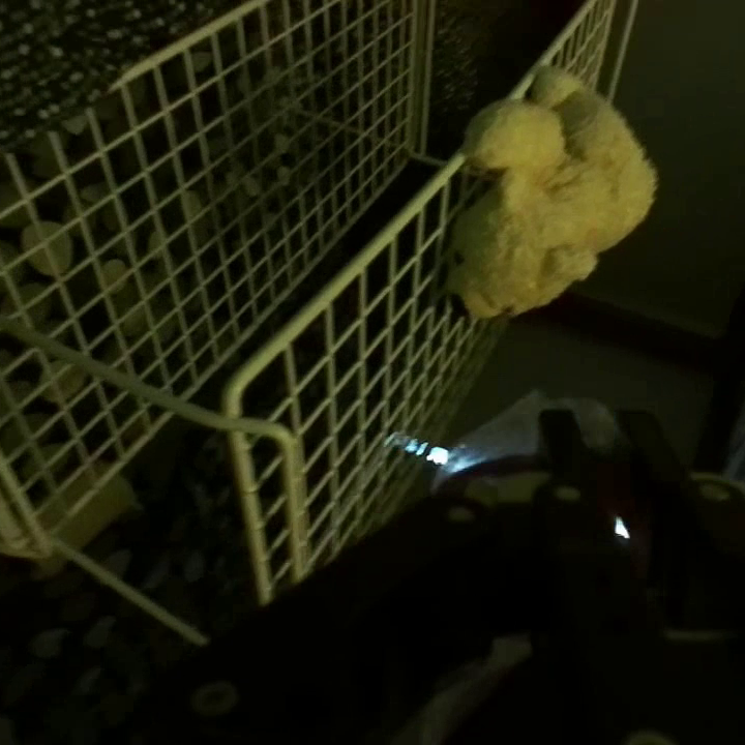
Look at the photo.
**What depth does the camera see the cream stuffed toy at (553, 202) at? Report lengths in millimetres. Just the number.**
409

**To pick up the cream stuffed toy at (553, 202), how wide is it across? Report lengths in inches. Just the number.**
3.7

